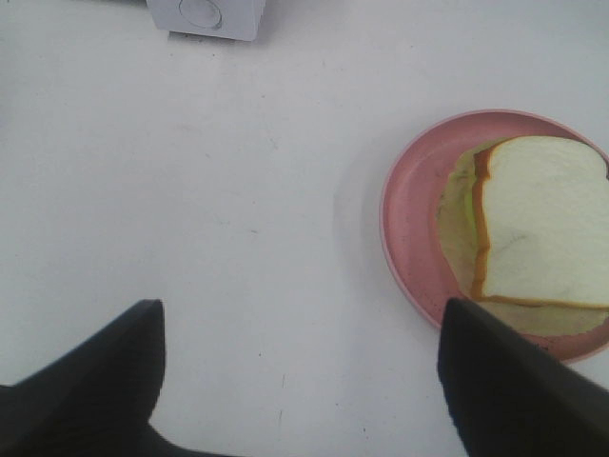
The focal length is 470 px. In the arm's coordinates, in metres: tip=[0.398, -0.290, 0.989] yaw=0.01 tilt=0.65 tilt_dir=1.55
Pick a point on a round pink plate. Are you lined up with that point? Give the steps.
Round pink plate: pixel (417, 178)
Going straight down, the gripper lands at: (287, 343)
Gap right in the image ~ 0.108 m
Gap up in the image ~ 0.135 m
Image right, in the arm's axes = (cos(yaw), sin(yaw)) = (cos(0.01), sin(0.01)) = (1.000, 0.010)
Image up, in the arm's axes = (-sin(yaw), cos(yaw)) = (-0.010, 1.000)
Move = gap right * image right + gap up * image up = 0.108 * (1.000, 0.010) + 0.135 * (-0.010, 1.000) = (0.107, 0.136) m
Goal = tip + move = (0.398, -0.290) + (0.107, 0.136) = (0.505, -0.154) m
Length of the move = sqrt(0.107**2 + 0.136**2) = 0.173 m
Lined up (within 0.02 m)? 0.173 >= 0.02, so no
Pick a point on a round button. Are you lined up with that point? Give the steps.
Round button: pixel (204, 16)
Going straight down, the gripper lands at: (287, 343)
Gap right in the image ~ -0.076 m
Gap up in the image ~ 0.271 m
Image right, in the arm's axes = (cos(yaw), sin(yaw)) = (cos(0.01), sin(0.01)) = (1.000, 0.010)
Image up, in the arm's axes = (-sin(yaw), cos(yaw)) = (-0.010, 1.000)
Move = gap right * image right + gap up * image up = -0.076 * (1.000, 0.010) + 0.271 * (-0.010, 1.000) = (-0.079, 0.270) m
Goal = tip + move = (0.398, -0.290) + (-0.079, 0.270) = (0.319, -0.020) m
Length of the move = sqrt((-0.079)**2 + 0.270**2) = 0.281 m
Lined up (within 0.02 m)? 0.281 >= 0.02, so no
